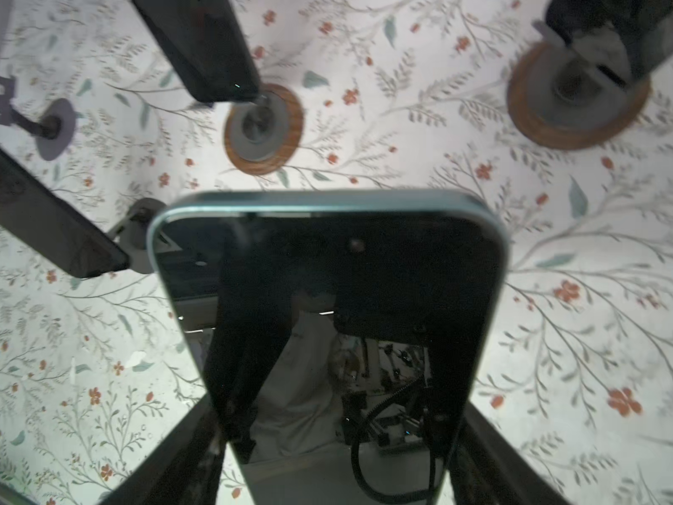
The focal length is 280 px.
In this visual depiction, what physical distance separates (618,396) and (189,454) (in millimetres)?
273

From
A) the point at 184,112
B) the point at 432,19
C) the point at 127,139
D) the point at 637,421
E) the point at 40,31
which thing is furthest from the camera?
the point at 40,31

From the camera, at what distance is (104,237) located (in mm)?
263

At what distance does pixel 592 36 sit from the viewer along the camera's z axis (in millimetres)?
163

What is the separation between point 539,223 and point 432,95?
13.8 cm

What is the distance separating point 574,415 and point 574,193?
154 mm

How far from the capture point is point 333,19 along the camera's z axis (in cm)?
28.9

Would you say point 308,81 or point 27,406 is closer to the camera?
point 308,81

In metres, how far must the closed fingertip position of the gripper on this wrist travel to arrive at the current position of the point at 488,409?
0.18

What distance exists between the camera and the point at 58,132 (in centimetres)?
39.5

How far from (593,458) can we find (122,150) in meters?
0.55

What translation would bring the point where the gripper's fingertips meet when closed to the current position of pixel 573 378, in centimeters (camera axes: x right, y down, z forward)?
(17.4, 3.8, 11.2)

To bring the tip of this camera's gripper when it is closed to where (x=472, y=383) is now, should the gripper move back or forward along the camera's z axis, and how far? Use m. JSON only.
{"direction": "back", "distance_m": 0.025}

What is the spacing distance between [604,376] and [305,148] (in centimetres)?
29.9

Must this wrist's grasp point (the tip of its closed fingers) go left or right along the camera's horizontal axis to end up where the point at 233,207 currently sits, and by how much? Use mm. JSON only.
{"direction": "left", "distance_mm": 19}

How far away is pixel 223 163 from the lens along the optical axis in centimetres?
31.2

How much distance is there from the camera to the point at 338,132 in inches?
10.91

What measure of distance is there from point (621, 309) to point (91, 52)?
0.66 meters

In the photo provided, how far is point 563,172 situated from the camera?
0.22 m

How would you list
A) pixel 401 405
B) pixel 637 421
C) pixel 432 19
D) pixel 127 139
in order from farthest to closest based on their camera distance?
pixel 127 139
pixel 432 19
pixel 637 421
pixel 401 405

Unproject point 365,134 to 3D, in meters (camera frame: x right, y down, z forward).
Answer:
(0.028, -0.107, 0.269)

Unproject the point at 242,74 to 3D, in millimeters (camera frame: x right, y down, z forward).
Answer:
(-72, -128, 213)

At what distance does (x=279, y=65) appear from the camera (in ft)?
0.99

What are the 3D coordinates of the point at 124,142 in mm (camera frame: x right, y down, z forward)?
(-273, -133, 358)

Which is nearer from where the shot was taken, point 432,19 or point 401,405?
point 401,405

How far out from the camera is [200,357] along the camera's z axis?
75mm

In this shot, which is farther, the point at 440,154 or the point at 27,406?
the point at 27,406
